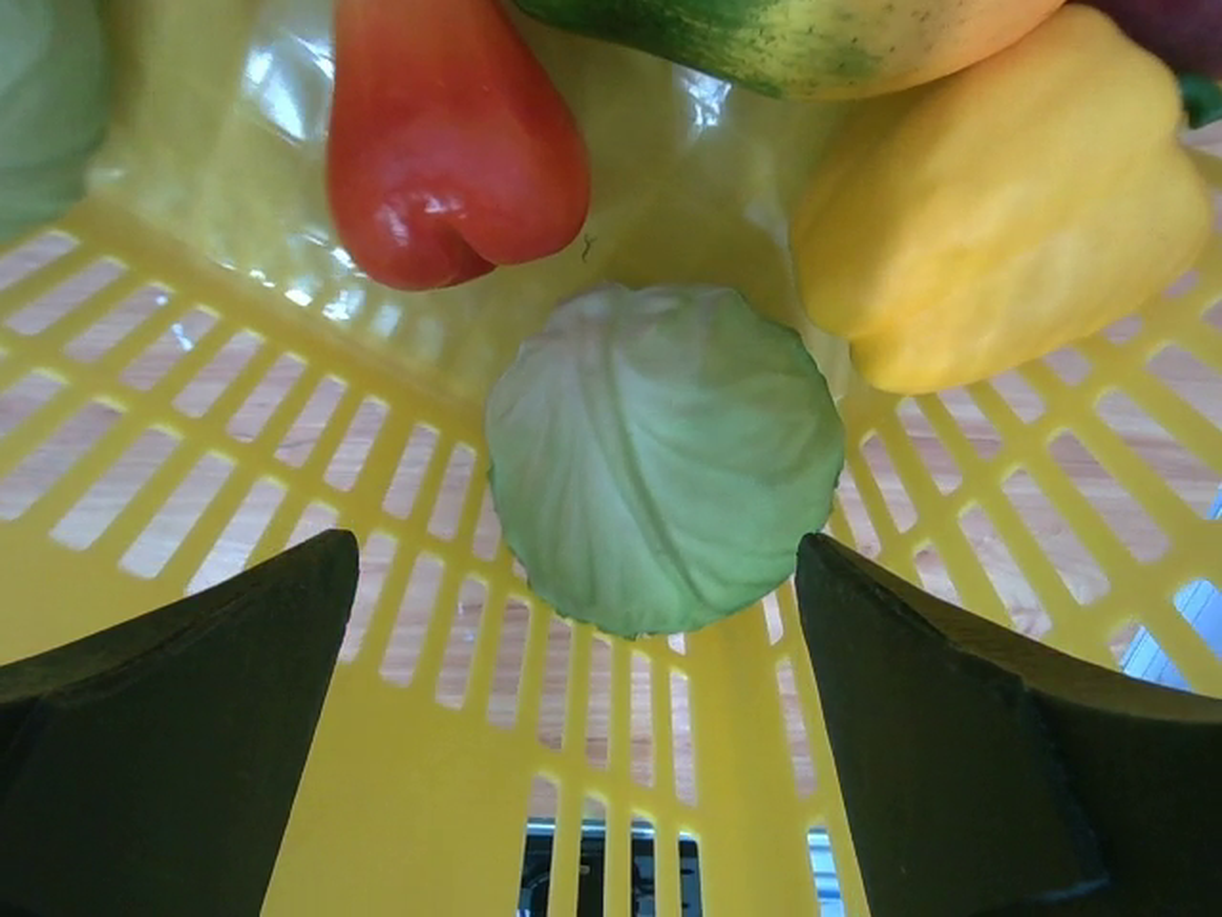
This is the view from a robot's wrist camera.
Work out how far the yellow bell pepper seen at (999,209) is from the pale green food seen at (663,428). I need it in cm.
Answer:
The distance is about 8.3 centimetres.
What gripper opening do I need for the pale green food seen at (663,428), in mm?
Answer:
Looks like 90 millimetres.
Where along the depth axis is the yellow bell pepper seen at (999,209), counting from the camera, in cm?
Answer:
The depth is 14.9 centimetres.
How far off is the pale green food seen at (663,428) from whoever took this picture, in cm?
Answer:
Around 17.2 centimetres.
